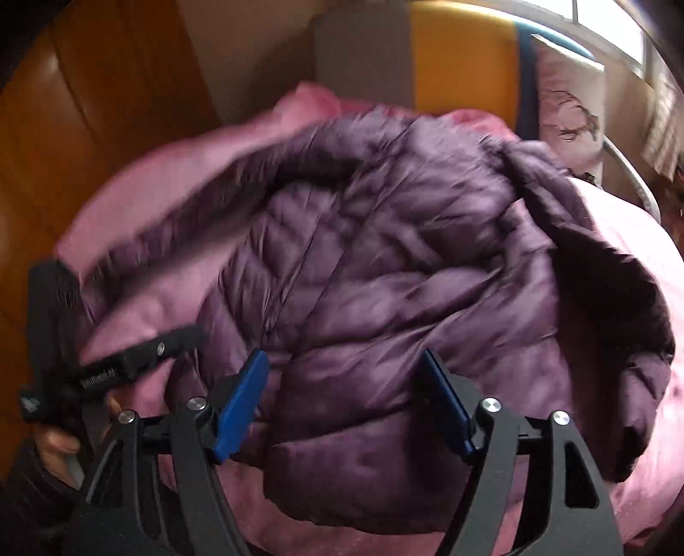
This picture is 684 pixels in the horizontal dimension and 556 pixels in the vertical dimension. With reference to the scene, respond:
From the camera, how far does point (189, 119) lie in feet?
3.318

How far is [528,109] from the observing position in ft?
1.925

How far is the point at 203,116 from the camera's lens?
108.1 cm

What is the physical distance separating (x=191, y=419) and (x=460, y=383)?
8.9cm

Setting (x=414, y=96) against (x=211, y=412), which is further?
(x=414, y=96)

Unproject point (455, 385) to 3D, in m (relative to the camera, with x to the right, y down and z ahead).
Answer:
(0.041, 0.036, 0.080)

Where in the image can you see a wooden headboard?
[86,107]

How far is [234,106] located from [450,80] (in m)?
1.111

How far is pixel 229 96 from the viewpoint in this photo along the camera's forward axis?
3.490 ft

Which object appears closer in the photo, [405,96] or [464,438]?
[464,438]

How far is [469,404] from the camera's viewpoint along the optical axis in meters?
0.071

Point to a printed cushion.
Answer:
(564, 99)

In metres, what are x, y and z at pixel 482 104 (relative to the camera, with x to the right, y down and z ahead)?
(0.513, -0.639, 0.663)

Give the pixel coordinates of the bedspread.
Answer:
(633,223)

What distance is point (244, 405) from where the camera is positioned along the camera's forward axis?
8.6 cm

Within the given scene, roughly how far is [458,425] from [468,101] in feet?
3.331

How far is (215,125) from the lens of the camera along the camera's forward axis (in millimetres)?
1181

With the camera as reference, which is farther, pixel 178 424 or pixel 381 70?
pixel 381 70

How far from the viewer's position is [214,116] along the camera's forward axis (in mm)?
1143

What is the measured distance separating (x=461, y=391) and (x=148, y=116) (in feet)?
4.704
